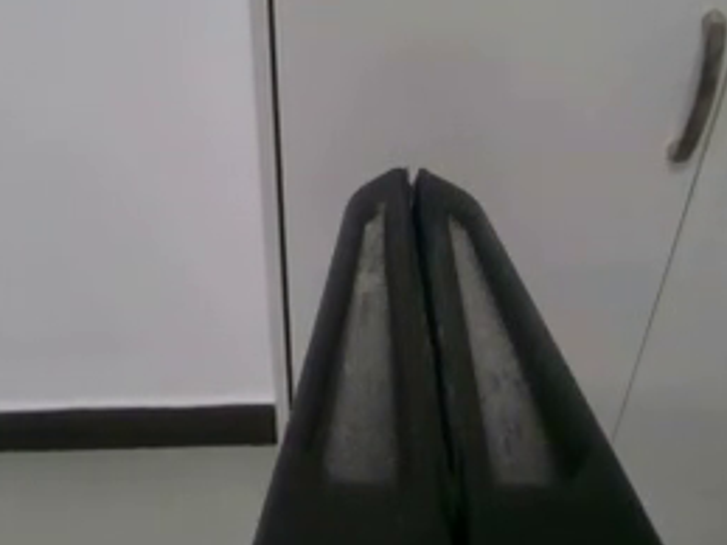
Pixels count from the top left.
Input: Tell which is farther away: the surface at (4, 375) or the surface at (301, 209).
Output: The surface at (4, 375).
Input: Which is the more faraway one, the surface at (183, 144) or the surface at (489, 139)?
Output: The surface at (183, 144).
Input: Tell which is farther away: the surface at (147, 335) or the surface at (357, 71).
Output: The surface at (147, 335).
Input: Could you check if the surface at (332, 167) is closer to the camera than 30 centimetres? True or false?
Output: False.
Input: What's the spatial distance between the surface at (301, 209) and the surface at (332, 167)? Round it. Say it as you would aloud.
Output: Three centimetres.
